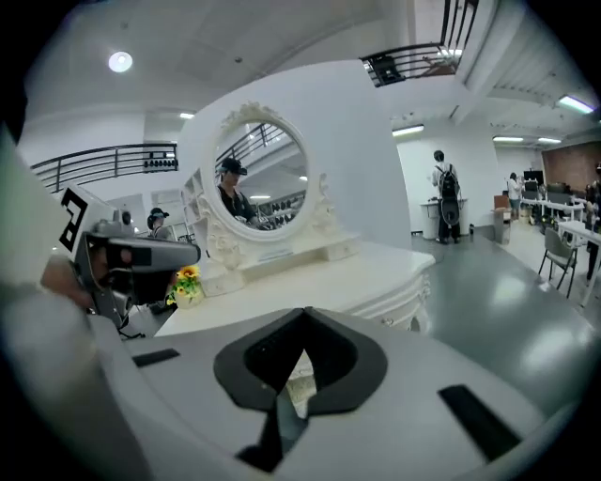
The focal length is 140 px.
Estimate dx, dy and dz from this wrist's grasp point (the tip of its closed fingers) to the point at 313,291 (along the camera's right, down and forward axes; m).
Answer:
(0.035, 0.107, 0.307)

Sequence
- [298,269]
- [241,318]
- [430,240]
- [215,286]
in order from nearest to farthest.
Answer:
[241,318] < [215,286] < [298,269] < [430,240]

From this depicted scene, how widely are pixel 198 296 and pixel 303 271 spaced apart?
425mm

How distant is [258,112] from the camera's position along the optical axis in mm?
542

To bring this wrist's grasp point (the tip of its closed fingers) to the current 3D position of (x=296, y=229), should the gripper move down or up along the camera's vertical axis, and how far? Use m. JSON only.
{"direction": "up", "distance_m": 0.095}

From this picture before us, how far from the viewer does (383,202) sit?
766 mm

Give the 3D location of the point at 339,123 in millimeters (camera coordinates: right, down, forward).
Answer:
(213, -688, 702)

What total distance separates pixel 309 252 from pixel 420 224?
3.442 m

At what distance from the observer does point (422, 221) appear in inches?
107.02

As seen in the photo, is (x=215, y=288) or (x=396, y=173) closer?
(x=215, y=288)

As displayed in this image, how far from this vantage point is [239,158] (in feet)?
2.027

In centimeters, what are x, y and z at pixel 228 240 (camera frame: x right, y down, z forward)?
(-33.1, 0.6, 58.5)

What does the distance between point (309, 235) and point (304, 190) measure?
224mm

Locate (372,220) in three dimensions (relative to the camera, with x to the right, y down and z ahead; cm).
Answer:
(40.0, -10.7, 78.2)

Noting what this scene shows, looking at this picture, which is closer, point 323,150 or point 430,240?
point 323,150

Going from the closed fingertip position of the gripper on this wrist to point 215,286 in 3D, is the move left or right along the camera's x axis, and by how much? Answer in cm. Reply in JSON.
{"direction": "left", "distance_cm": 33.1}

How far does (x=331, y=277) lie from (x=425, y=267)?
0.314 metres

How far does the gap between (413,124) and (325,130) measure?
10.138 feet

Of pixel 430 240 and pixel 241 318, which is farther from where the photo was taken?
pixel 430 240

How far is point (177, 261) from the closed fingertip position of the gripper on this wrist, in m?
0.132

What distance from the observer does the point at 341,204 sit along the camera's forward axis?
752 millimetres

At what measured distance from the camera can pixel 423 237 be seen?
8.589ft

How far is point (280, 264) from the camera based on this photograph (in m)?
0.601

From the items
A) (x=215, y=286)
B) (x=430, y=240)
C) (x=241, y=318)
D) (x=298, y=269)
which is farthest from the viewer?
(x=430, y=240)

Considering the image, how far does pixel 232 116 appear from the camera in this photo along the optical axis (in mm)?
508

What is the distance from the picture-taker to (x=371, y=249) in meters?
0.637

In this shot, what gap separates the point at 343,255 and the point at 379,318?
330 millimetres
